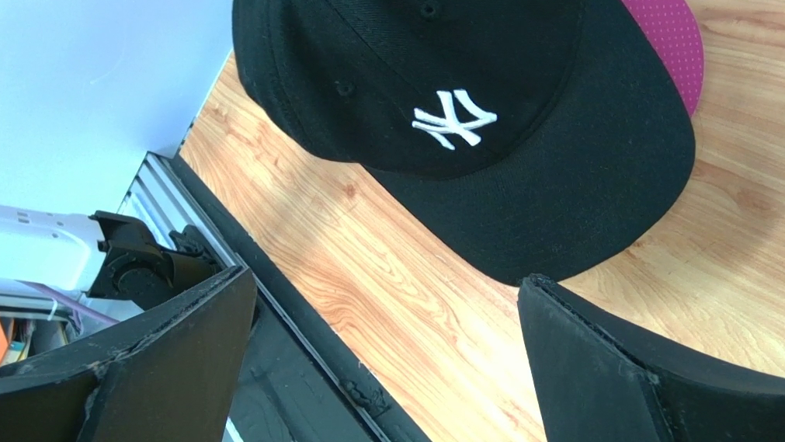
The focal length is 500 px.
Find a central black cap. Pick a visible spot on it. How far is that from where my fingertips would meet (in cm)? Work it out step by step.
Where the fingertips would meet: at (381, 282), depth ≈ 14.9 cm
Central black cap: at (453, 40), depth ≈ 21.3 cm
Ahead = object depth - fingertip depth = 21.3 - 14.9 = 6.4 cm
Right of the fingertips ≈ 3.0 cm
Down from the fingertips ≈ -9.5 cm
Distance = sqrt(ahead^2 + right^2 + down^2) = sqrt(6.4^2 + 3.0^2 + (-9.5)^2) = 11.8 cm
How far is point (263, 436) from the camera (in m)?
0.494
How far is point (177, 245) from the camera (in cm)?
65.1
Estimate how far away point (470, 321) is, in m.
0.392
